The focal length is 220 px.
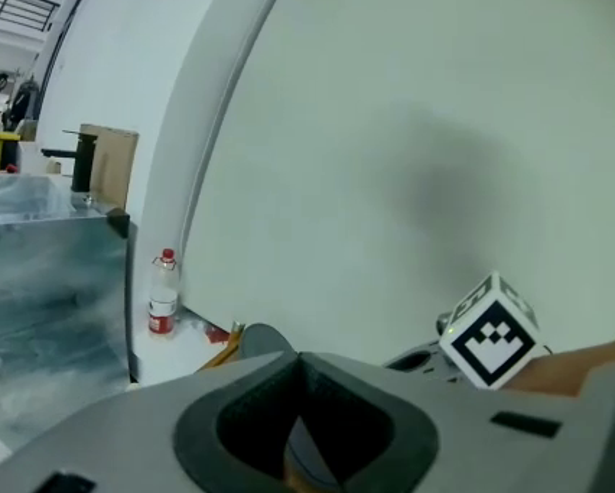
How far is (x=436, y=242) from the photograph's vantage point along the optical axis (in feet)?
1.494

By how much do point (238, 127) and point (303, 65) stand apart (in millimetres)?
245

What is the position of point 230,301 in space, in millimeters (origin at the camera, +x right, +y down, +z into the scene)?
(-230, 166, 616)

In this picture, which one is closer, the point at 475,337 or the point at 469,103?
the point at 475,337

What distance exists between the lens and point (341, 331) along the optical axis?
0.547 m

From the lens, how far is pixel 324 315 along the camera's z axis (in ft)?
1.810

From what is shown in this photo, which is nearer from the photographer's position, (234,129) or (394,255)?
(394,255)

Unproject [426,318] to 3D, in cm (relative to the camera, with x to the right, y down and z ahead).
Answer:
(29.0, 17.5, 48.3)

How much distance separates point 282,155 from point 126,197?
44.9 cm

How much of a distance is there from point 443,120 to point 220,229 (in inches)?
25.08

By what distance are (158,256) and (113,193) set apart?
0.240m

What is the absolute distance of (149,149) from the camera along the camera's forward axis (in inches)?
17.07

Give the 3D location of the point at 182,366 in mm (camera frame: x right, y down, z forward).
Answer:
(-401, 396, 592)

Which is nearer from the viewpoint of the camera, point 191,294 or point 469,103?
point 469,103

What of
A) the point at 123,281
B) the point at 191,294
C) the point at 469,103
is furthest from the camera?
the point at 191,294

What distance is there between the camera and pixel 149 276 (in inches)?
21.34

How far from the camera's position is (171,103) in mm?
407

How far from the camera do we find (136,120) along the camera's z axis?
44.3 cm

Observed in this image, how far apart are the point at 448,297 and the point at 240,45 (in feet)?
2.880

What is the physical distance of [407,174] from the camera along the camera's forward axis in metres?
0.452

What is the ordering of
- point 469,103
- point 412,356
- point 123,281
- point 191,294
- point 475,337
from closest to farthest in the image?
1. point 475,337
2. point 412,356
3. point 469,103
4. point 123,281
5. point 191,294

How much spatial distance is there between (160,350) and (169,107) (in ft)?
2.380

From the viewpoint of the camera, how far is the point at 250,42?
1.614ft
